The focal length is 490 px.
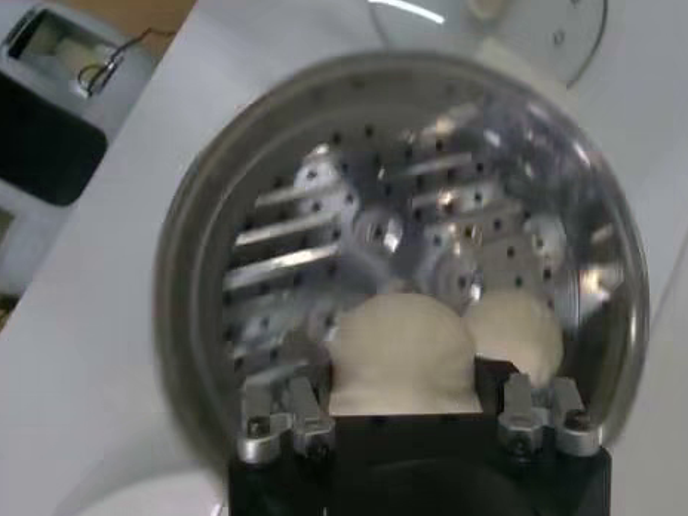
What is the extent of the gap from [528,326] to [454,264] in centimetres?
7.5

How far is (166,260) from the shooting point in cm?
28.3

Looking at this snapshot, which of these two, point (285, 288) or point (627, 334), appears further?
point (285, 288)

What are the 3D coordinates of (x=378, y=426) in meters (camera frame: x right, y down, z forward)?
(0.012, 0.057, 0.164)

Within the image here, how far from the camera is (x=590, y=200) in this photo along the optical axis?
300mm

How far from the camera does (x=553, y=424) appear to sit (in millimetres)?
156

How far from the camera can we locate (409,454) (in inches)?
5.82

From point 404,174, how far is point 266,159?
0.332 ft

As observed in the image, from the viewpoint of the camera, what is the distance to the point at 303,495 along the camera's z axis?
132 millimetres

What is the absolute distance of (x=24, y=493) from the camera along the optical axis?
18.35 inches

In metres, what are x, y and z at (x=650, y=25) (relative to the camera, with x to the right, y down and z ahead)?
(0.363, -0.276, 0.547)

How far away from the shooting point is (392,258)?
359 mm

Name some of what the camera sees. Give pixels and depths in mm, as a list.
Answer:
- baozi [402, 356]: 223 mm

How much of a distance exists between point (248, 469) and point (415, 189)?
0.262m

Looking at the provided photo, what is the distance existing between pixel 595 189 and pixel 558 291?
0.091 metres

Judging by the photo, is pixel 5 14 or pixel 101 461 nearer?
pixel 101 461

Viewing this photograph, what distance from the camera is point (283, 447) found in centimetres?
15.7

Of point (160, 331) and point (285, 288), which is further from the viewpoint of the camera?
point (285, 288)
